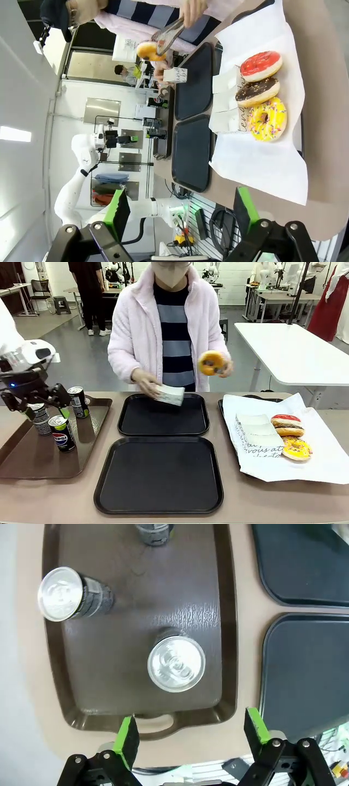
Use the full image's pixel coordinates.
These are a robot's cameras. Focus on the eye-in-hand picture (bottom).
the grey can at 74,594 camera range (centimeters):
16
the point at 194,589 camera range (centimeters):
27
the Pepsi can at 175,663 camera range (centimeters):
18
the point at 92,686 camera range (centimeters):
30
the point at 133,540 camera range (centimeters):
25
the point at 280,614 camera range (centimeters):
30
